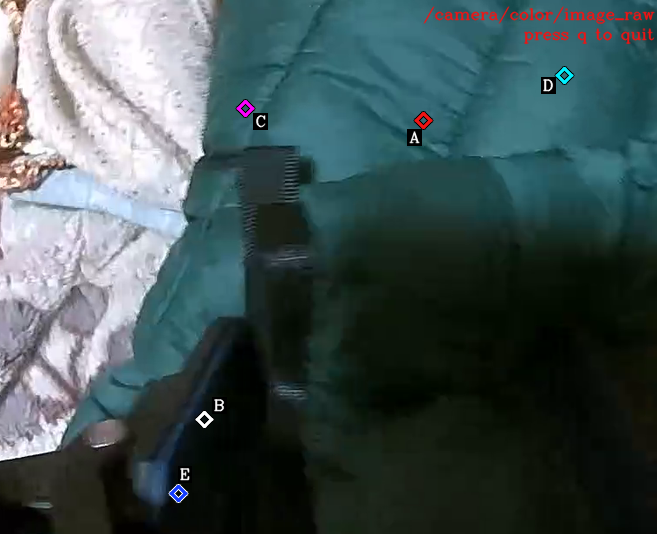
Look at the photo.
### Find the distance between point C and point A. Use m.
0.053m

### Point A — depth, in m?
0.140m

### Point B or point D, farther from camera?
point D

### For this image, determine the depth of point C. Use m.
0.153m

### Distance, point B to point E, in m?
0.016m

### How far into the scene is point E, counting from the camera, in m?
0.072m

